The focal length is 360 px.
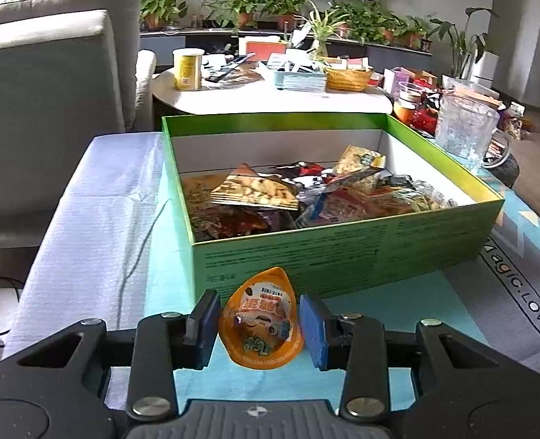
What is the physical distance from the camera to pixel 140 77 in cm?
83.6

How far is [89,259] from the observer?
27.1 centimetres

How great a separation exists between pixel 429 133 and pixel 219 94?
666mm

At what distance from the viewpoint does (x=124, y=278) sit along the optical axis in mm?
260

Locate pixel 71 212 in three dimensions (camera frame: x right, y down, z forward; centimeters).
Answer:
(-19.2, -0.6, 31.7)

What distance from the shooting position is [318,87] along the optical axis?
102.1 centimetres

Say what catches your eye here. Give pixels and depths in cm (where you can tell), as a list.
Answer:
- glass jug [464,130]
- cluttered round table [249,101]: 92.8 cm
- orange jelly cup [260,319]: 13.7 cm
- green snack box [335,258]: 24.2 cm
- cloth [511,307]: 26.6 cm
- grey armchair [3,93]: 45.9 cm

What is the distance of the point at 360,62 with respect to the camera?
1095 millimetres

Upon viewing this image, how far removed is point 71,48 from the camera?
1.435ft

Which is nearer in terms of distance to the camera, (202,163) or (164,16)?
(202,163)

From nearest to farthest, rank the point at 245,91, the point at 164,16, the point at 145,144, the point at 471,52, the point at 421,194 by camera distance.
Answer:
the point at 421,194 → the point at 145,144 → the point at 245,91 → the point at 164,16 → the point at 471,52

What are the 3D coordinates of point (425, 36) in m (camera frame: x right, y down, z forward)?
(1.330, -1.531, 2.607)

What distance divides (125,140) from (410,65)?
2849 millimetres

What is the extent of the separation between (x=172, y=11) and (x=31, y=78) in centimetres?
200.1

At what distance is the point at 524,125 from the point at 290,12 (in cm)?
225.5

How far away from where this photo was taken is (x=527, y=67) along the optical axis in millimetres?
3231

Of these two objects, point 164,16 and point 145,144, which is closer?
point 145,144

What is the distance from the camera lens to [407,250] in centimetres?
26.7
